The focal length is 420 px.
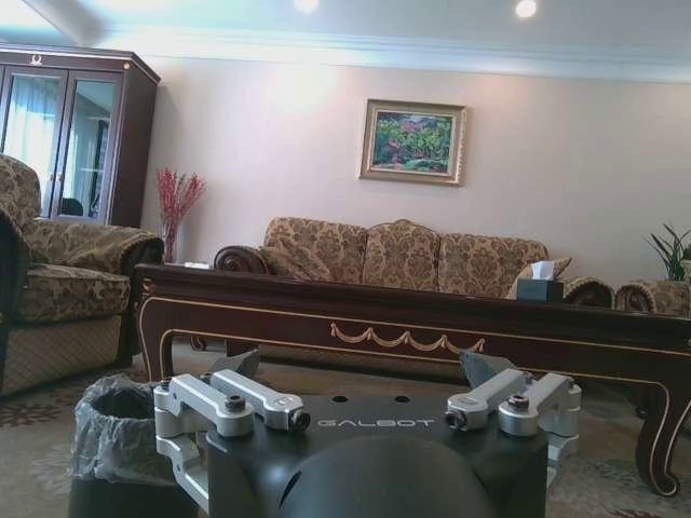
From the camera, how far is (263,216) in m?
3.400

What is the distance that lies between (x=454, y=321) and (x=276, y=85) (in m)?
2.875

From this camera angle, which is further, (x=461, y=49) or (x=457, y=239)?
(x=461, y=49)

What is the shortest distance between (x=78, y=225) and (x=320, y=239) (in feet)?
4.962

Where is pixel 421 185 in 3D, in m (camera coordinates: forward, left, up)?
(3.311, -0.637, 0.601)

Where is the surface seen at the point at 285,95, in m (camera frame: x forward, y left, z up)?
(3.438, 0.444, 1.357)

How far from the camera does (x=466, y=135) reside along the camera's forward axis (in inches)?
129.98

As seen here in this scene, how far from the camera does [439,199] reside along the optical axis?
10.803 feet

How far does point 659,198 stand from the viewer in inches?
123.78

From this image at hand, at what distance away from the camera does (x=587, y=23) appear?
2.964 meters

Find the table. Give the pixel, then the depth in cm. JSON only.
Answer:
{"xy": [410, 325], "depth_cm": 123.7}

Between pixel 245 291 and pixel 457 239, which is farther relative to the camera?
pixel 457 239

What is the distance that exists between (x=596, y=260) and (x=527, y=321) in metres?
2.399

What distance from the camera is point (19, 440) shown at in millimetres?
1115

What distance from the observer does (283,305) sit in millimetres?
1269

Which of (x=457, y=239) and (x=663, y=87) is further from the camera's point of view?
(x=663, y=87)

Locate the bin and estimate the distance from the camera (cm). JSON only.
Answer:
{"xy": [113, 433], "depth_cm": 64.5}

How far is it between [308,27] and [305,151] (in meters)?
0.975

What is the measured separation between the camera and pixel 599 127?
3221mm
